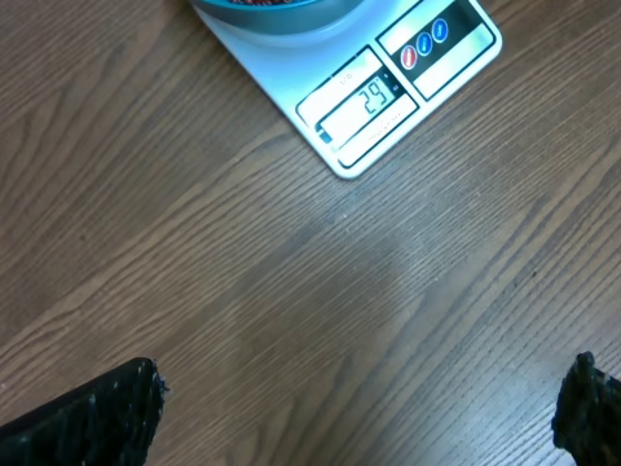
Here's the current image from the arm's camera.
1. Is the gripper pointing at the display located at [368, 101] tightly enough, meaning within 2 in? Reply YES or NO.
YES
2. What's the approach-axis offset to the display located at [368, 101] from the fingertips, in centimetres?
22.8 cm
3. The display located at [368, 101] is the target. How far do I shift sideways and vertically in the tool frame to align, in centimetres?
right by 0.1 cm, up by 2.7 cm
